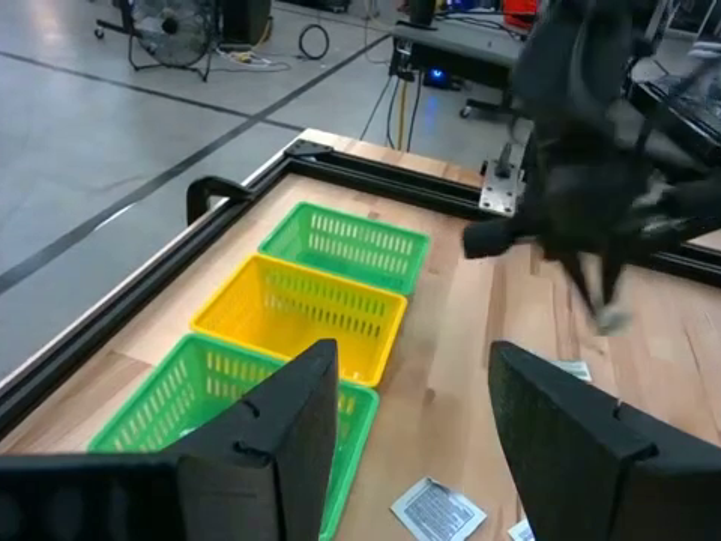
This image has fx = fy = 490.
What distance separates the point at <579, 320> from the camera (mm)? 537 mm
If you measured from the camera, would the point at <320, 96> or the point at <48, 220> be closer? the point at <48, 220>
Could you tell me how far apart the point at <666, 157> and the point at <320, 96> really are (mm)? 2838 mm
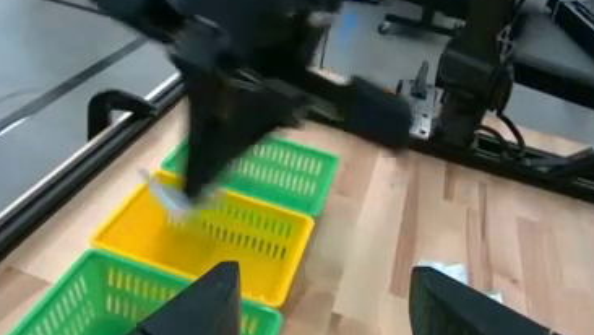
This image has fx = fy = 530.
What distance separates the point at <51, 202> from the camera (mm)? 485 mm
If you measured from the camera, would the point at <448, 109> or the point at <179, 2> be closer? the point at <179, 2>
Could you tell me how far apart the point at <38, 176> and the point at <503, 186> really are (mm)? 1580 mm
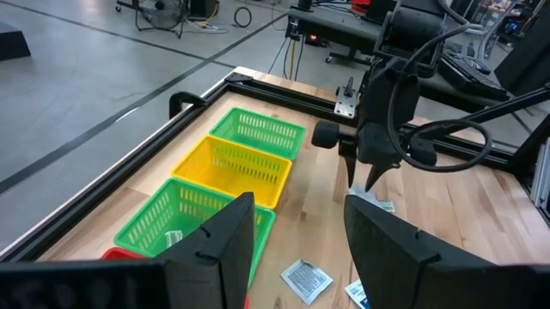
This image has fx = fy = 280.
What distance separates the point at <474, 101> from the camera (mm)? 835 mm
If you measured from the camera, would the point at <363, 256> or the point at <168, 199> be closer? the point at <363, 256>
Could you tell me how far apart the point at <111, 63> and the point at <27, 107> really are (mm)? 906 mm
